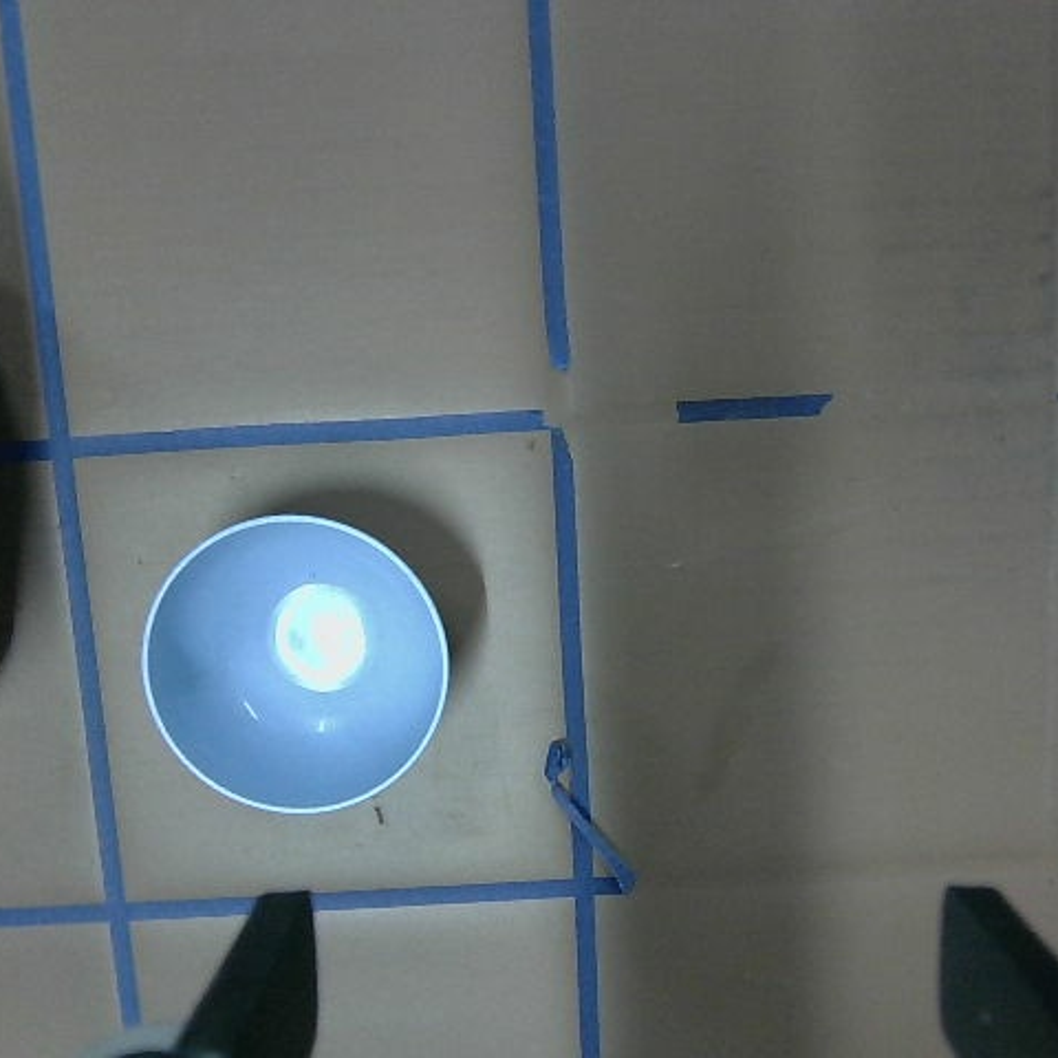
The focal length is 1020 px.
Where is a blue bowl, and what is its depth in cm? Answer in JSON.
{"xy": [296, 662], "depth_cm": 50.5}
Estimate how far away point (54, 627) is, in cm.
50.4
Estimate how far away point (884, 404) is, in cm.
48.7
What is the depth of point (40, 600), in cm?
50.2
